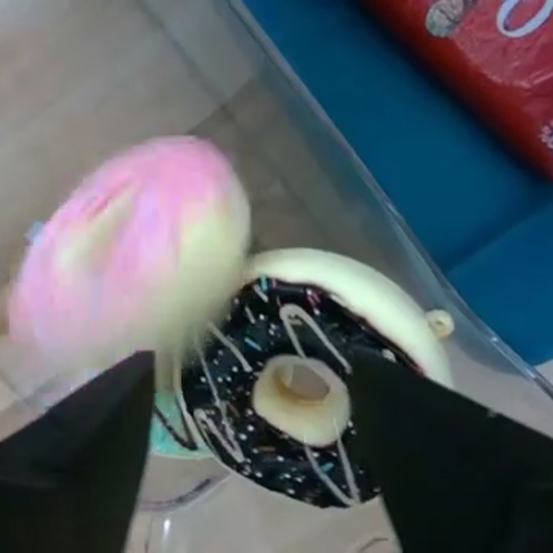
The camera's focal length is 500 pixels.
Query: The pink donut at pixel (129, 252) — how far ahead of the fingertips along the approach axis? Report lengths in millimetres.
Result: 23 mm.
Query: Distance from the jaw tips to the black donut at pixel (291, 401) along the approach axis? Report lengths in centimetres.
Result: 3.2 cm.
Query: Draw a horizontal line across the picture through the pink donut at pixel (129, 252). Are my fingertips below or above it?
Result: Below.
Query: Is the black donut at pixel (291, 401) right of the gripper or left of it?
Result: Right.
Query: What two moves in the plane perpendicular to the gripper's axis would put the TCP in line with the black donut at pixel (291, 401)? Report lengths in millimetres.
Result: 14 mm right, then 30 mm down.
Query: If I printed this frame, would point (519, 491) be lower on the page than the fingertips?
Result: Yes.
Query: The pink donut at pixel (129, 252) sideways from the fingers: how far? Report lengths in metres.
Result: 0.030 m left.
